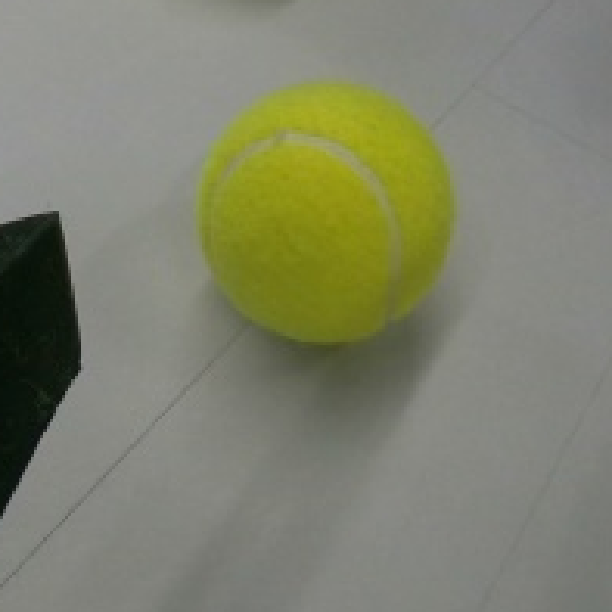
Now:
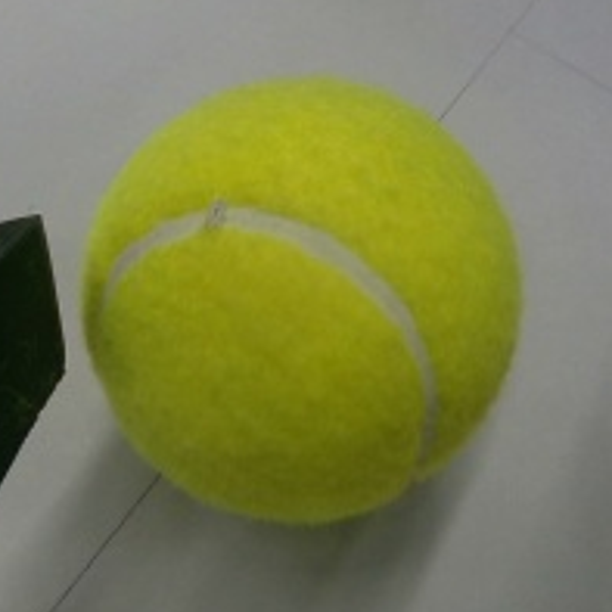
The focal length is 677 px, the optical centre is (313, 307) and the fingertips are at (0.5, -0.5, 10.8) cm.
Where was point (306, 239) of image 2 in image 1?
[329, 147]
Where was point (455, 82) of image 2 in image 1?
[431, 116]
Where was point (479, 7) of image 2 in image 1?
[451, 69]
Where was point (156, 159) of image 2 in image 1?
[243, 119]
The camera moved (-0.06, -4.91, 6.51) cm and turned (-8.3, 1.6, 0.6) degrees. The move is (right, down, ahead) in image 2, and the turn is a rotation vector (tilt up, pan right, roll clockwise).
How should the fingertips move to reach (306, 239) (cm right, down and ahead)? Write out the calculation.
In image 1: (329, 147)
Lens distortion: small
With the camera's turn undone = (329, 147) rotated by (8.3, -1.6, -0.6) degrees = (308, 39)
Disparity in y = 39 - 239 = -200 px
Pixels from centre = 39 - 307 = -268 px
Depth = (focal length * move down - pixels from centre * move ahead) / disparity = (677 * (-4.91) - (-268) * 6.51) / (-200) = (-3324.07 - (-1744.68)) / (-200) = -1579.39 / (-200) = 7.9 cm
Right of the camera = (x - centre x) * depth / focal length = (306 - 313) * 7.9 / 677 = -0.1 cm
Down from the camera = (y - centre y) * depth / focal length = (239 - 307) * 7.9 / 677 = -0.8 cm
From the fingertips = (right, down, depth) - fingertips = (-0.1, -0.8, 7.9) - (0.5, -0.5, 10.8) = (-0.6, -0.3, -2.9) cm
Between the fingers? maybe
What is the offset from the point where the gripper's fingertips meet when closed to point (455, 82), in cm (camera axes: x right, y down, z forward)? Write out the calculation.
In image 1: (431, 116)
Lens distortion: small
With the camera's turn undone = (431, 116) rotated by (8.3, -1.6, -0.6) degrees = (415, 5)
Disparity in y = 5 - 82 = -77 px
Pixels from centre = 5 - 307 = -302 px
Depth = (focal length * move down - pixels from centre * move ahead) / disparity = (677 * (-4.91) - (-302) * 6.51) / (-77) = (-3324.07 - (-1966.02)) / (-77) = -1358.05 / (-77) = 17.6 cm
Right of the camera = (x - centre x) * depth / focal length = (455 - 313) * 17.6 / 677 = 3.7 cm
Down from the camera = (y - centre y) * depth / focal length = (82 - 307) * 17.6 / 677 = -5.8 cm
From the fingertips = (right, down, depth) - fingertips = (3.7, -5.8, 17.6) - (0.5, -0.5, 10.8) = (3.2, -5.3, 6.8) cm
Between the fingers? no
